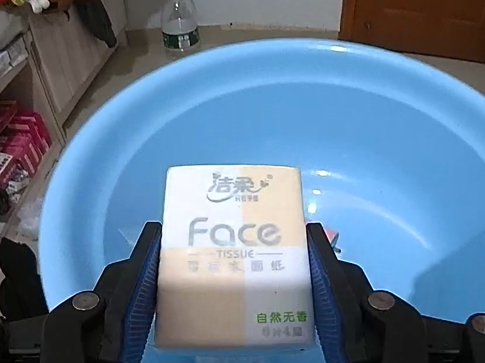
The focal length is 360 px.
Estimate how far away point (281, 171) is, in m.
0.121
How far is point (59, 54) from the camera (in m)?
1.033
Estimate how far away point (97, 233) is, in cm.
14.9
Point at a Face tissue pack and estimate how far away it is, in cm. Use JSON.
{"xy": [234, 258], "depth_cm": 10.1}
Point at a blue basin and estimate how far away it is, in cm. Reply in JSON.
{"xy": [352, 117], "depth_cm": 24.4}
